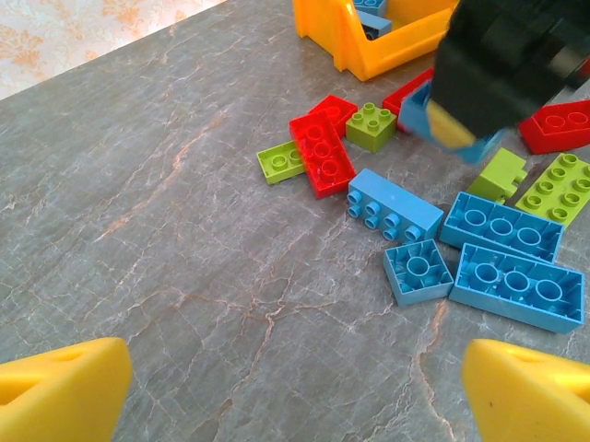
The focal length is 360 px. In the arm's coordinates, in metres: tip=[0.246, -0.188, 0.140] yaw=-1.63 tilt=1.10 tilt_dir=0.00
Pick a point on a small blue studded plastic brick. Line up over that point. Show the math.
Small blue studded plastic brick: pixel (418, 275)
Where the gripper would land: (325, 428)
Gap right in the image ≈ 0.061 m
Gap up in the image ≈ 0.076 m
Image right, in the arm's axes = (cos(yaw), sin(yaw)) = (cos(-1.63), sin(-1.63)) = (-0.059, -0.998)
Image up, in the arm's axes = (-sin(yaw), cos(yaw)) = (0.998, -0.059)
Move = gap right × image right + gap up × image up = 0.061 × (-0.059, -0.998) + 0.076 × (0.998, -0.059) = (0.072, -0.065) m
Goal = tip + move = (0.246, -0.188) + (0.072, -0.065) = (0.318, -0.253) m
Distance to move = √(0.072² + (-0.065)²) = 0.097 m
Already lined up (within 0.02 m)? 0.097 ≥ 0.02, so no
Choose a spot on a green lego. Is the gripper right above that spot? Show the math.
Green lego: pixel (371, 126)
Where the gripper would land: (325, 428)
Gap right in the image ≈ 0.051 m
Gap up in the image ≈ 0.212 m
Image right, in the arm's axes = (cos(yaw), sin(yaw)) = (cos(-1.63), sin(-1.63)) = (-0.059, -0.998)
Image up, in the arm's axes = (-sin(yaw), cos(yaw)) = (0.998, -0.059)
Move = gap right × image right + gap up × image up = 0.051 × (-0.059, -0.998) + 0.212 × (0.998, -0.059) = (0.209, -0.063) m
Goal = tip + move = (0.246, -0.188) + (0.209, -0.063) = (0.455, -0.251) m
Distance to move = √(0.209² + (-0.063)²) = 0.218 m
Lined up (within 0.02 m)? 0.218 ≥ 0.02, so no
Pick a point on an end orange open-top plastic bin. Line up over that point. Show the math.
End orange open-top plastic bin: pixel (330, 22)
Where the gripper would land: (325, 428)
Gap right in the image ≈ 0.026 m
Gap up in the image ≈ 0.348 m
Image right, in the arm's axes = (cos(yaw), sin(yaw)) = (cos(-1.63), sin(-1.63)) = (-0.059, -0.998)
Image up, in the arm's axes = (-sin(yaw), cos(yaw)) = (0.998, -0.059)
Move = gap right × image right + gap up × image up = 0.026 × (-0.059, -0.998) + 0.348 × (0.998, -0.059) = (0.346, -0.046) m
Goal = tip + move = (0.246, -0.188) + (0.346, -0.046) = (0.592, -0.234) m
Distance to move = √(0.346² + (-0.046)²) = 0.349 m
Already lined up (within 0.02 m)? 0.349 ≥ 0.02, so no
